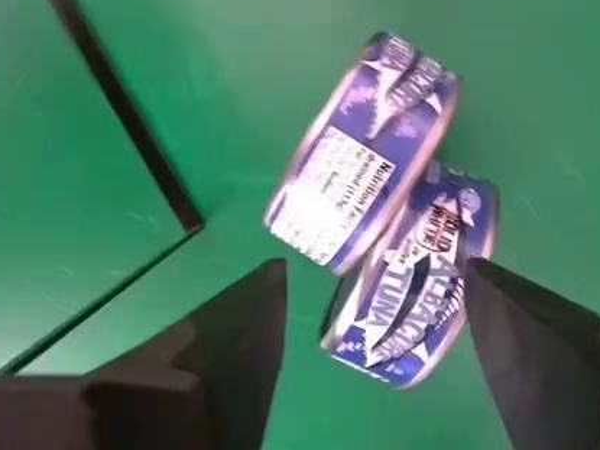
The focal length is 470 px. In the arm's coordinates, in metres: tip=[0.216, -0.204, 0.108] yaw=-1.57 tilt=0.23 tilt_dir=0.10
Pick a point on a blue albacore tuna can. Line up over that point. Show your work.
Blue albacore tuna can: at (365, 152)
Spot straight below the gripper: (372, 248)
Gap right in the picture ≈ -0.003 m
Gap up in the picture ≈ 0.029 m
Picture right, in the arm's axes = (cos(yaw), sin(yaw)) = (cos(-1.57), sin(-1.57)) = (0.001, -1.000)
Picture up, in the arm's axes = (-sin(yaw), cos(yaw)) = (1.000, 0.001)
Move = gap right × picture right + gap up × picture up = -0.003 × (0.001, -1.000) + 0.029 × (1.000, 0.001) = (0.029, 0.003) m
New position = tip + move = (0.216, -0.204) + (0.029, 0.003) = (0.245, -0.201) m
Length of the move = √(0.029² + 0.003²) = 0.029 m
Lined up to begin with (within 0.02 m)? 0.029 ≥ 0.02, so no
